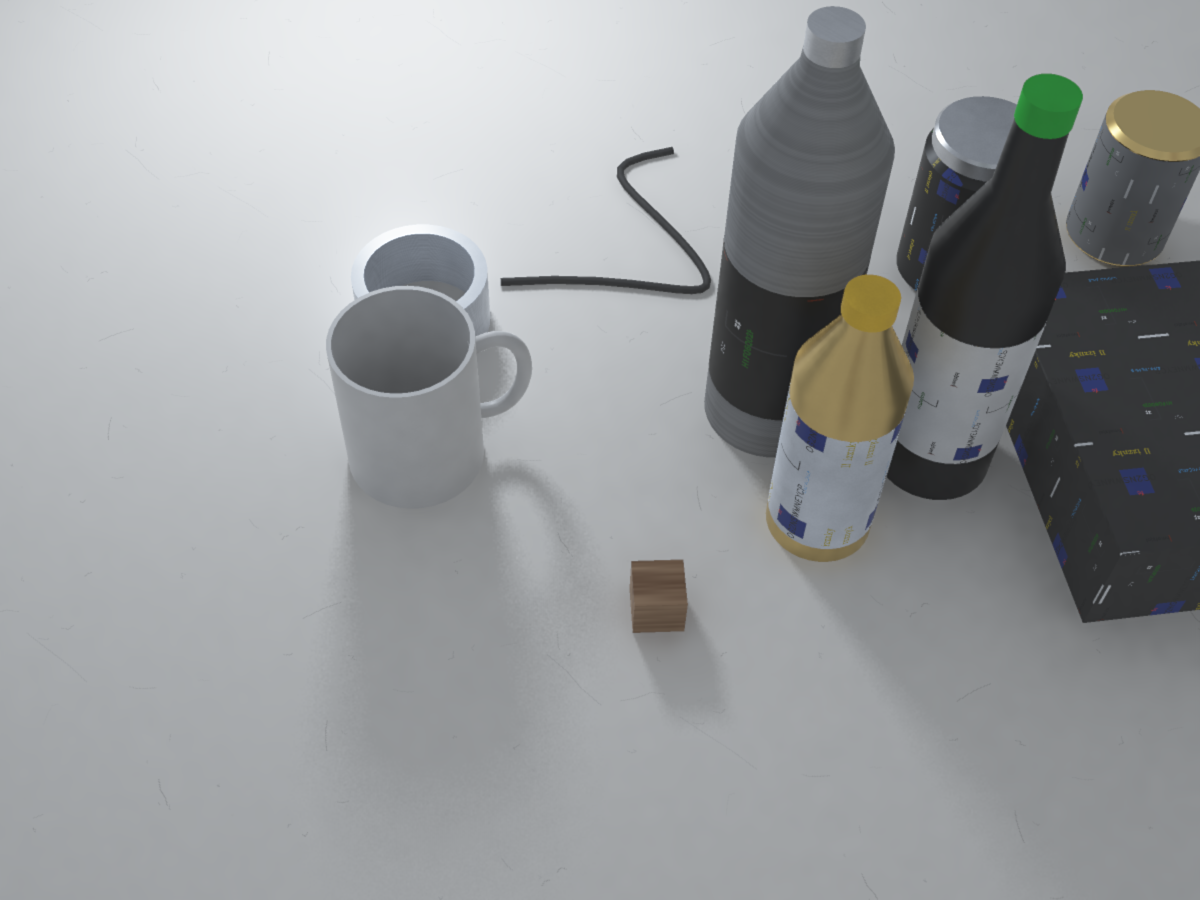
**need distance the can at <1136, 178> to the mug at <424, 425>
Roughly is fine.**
53 cm

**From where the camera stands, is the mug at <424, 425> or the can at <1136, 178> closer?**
the mug

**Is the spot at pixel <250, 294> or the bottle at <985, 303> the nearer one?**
the bottle at <985, 303>

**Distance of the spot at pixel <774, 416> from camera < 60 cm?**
no

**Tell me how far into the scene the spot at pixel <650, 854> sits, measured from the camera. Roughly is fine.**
79 cm

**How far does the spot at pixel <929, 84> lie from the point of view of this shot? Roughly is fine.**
119 cm

